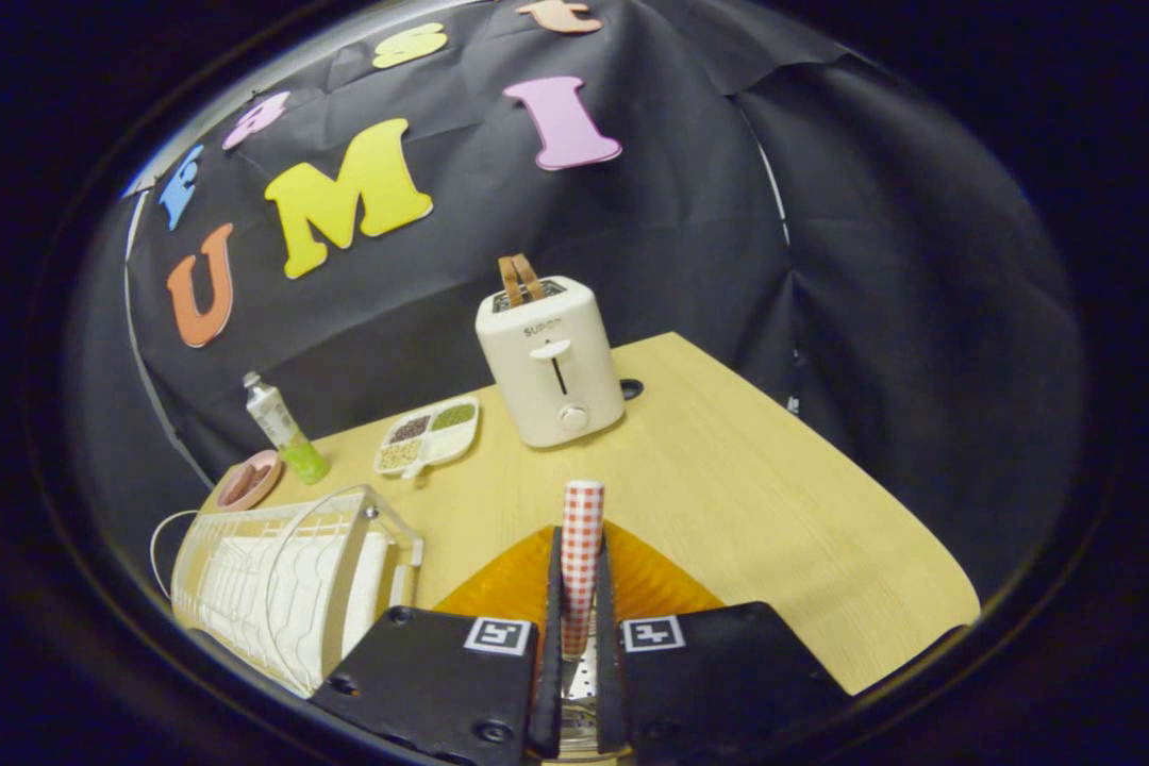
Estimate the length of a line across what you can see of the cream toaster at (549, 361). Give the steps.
True size ≈ 10.7 cm
Edge pixels: (495, 378), (608, 343)
Size in the image = sqrt((608 - 495)^2 + (378 - 343)^2) = 118 px
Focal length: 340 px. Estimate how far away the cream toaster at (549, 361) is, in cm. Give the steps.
Distance = focal length * true size / size in the image = 340 * 10.7 / 118 = 30.8 cm
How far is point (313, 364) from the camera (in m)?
0.537
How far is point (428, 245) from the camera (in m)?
0.501
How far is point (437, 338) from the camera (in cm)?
57.3
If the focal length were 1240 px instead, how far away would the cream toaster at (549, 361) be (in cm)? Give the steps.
Distance = focal length * true size / size in the image = 1240 * 10.7 / 118 = 112.4 cm
